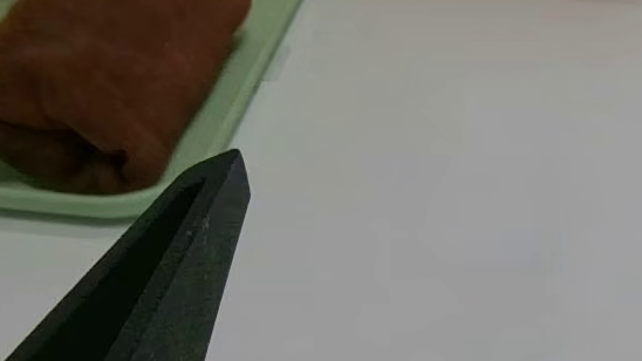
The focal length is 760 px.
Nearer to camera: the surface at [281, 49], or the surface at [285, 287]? The surface at [285, 287]
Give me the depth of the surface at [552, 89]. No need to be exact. Around 347 mm
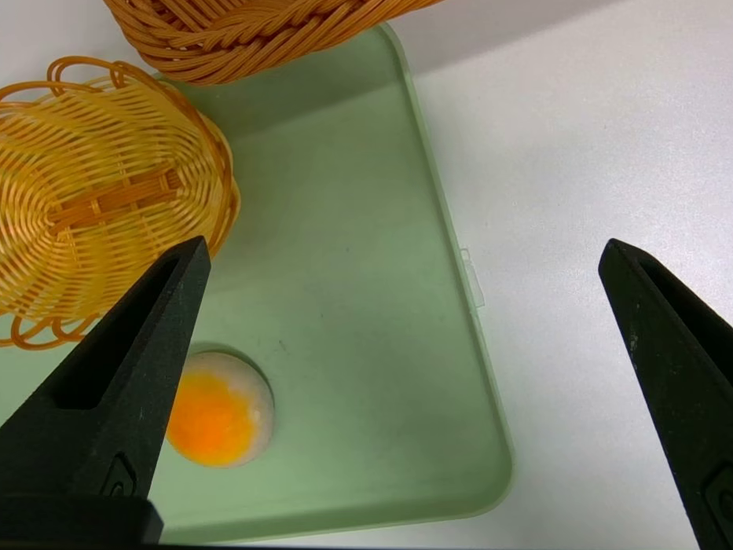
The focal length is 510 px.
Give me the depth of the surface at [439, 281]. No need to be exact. Around 259 mm
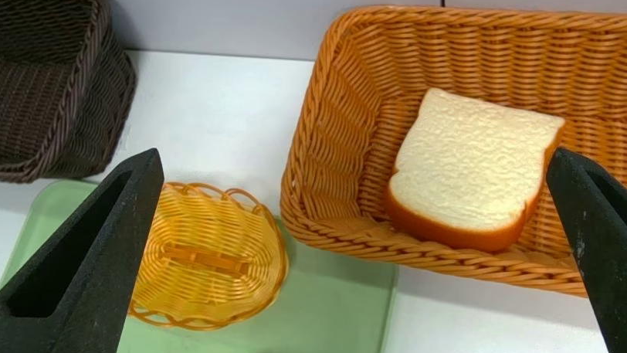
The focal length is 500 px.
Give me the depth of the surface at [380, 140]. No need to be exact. Around 441 mm
